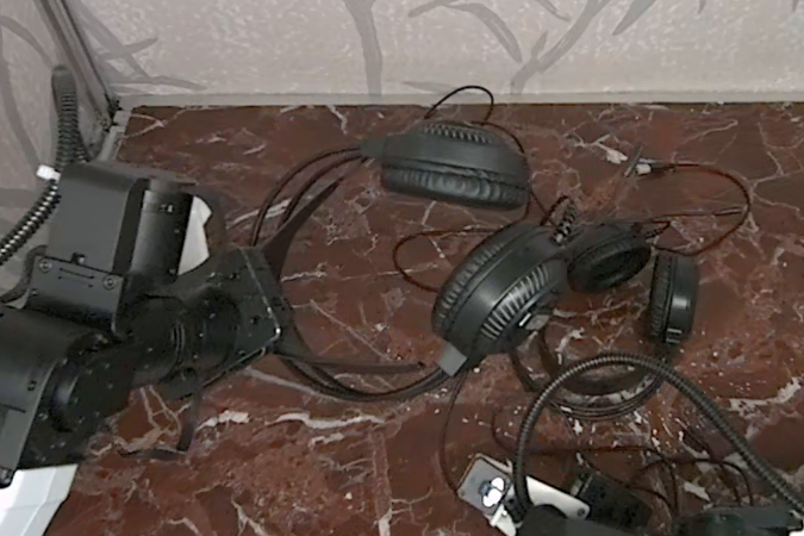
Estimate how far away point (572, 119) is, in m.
1.221
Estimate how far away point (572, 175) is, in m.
1.160
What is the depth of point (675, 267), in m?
0.947
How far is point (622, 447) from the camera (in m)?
0.916
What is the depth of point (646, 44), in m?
1.214
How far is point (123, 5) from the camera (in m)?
1.145
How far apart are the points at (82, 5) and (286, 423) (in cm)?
61.3
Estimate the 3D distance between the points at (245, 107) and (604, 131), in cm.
50.3
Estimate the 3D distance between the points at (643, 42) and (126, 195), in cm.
88.8
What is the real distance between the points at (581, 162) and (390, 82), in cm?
30.2
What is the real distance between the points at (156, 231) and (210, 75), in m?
0.826
